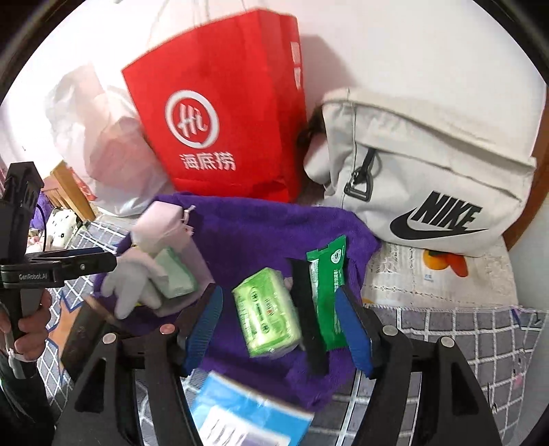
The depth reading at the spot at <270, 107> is 7.6 in.
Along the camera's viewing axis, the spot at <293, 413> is 4.3 in out.
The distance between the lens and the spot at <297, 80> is 8.7 in.
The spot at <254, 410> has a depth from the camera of 4.4 in.
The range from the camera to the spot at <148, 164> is 12.6 in.
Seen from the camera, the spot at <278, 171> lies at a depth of 10.1 in.
